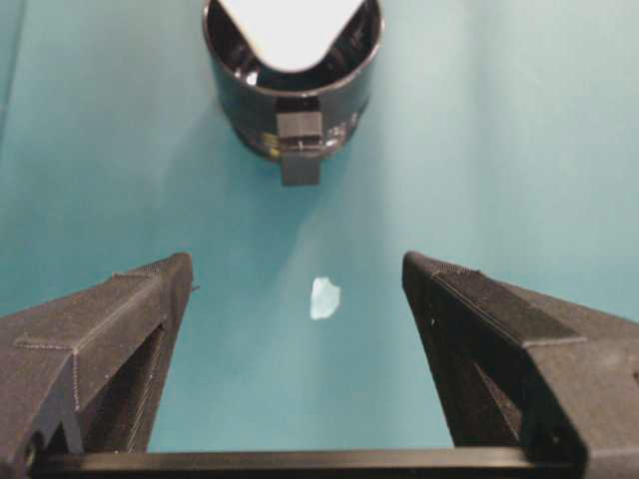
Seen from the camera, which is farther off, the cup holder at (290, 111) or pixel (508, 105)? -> pixel (508, 105)
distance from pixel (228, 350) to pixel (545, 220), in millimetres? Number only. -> 157
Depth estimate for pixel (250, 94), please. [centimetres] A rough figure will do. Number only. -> 25
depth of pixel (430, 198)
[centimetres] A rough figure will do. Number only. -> 30
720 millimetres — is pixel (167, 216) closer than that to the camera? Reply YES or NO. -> YES
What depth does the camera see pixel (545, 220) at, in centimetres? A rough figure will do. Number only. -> 29
